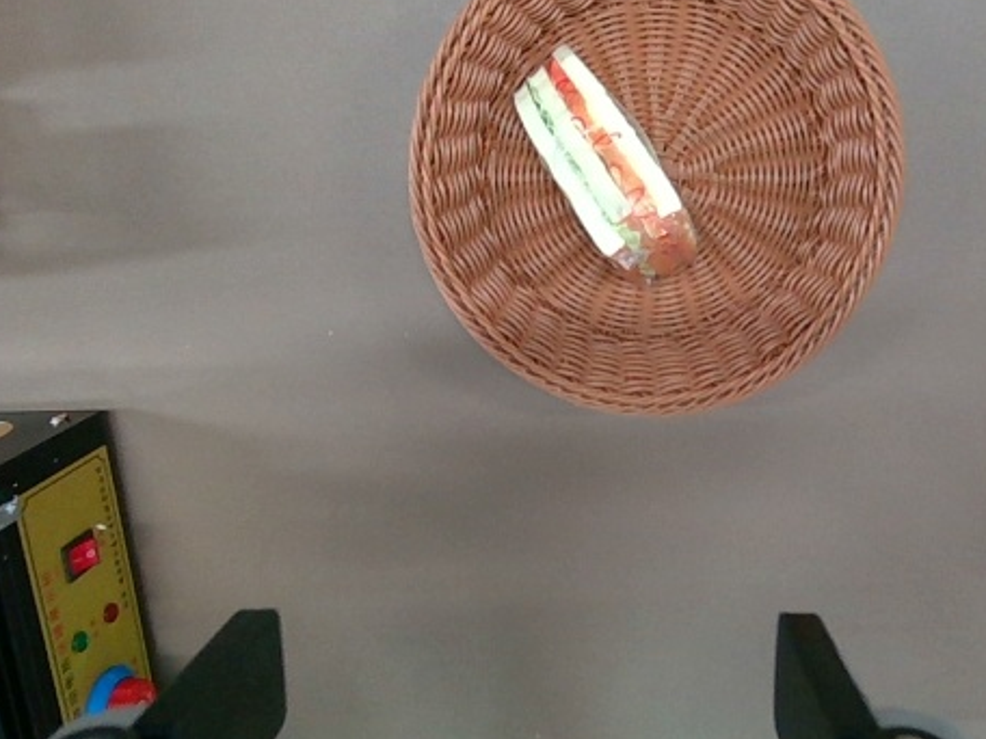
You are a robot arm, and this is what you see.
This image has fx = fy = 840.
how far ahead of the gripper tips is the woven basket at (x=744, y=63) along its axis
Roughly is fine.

39 cm

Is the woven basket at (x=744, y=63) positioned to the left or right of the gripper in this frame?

right

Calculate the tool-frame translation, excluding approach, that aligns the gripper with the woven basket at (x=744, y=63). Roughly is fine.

11 cm to the right and 17 cm up

